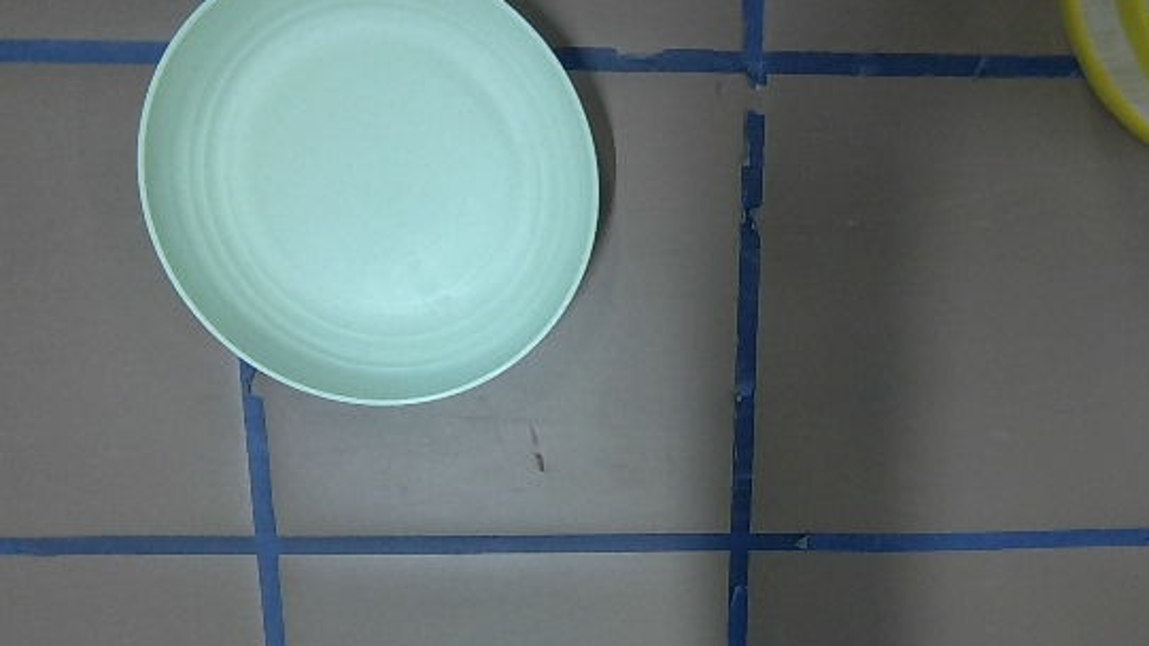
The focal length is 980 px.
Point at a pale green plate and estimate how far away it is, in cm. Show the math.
Position in the image: (366, 154)
Edges: (141, 175), (595, 175)
Size in pixels = 595 - 141 = 454 px
Real size ≈ 19.8 cm
Depth = focal length * real size / size in pixels = 980 * 19.8 / 454 = 42.7 cm
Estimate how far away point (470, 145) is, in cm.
45.1
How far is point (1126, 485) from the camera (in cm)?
51.6
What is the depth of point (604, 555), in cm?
51.1
